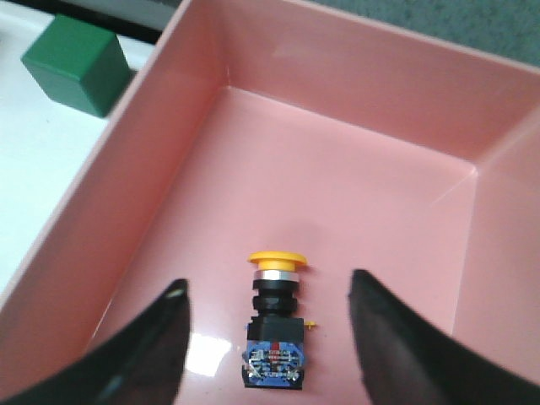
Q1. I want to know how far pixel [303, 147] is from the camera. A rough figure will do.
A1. ~322 millimeters

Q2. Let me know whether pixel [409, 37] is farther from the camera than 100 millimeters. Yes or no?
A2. yes

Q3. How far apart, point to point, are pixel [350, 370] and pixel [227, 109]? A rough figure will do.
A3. ~209 millimeters

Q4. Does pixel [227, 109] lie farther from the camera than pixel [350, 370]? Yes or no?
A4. yes

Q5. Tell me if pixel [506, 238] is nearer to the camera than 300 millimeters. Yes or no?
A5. yes

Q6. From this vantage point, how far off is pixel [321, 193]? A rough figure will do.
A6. ~307 millimeters

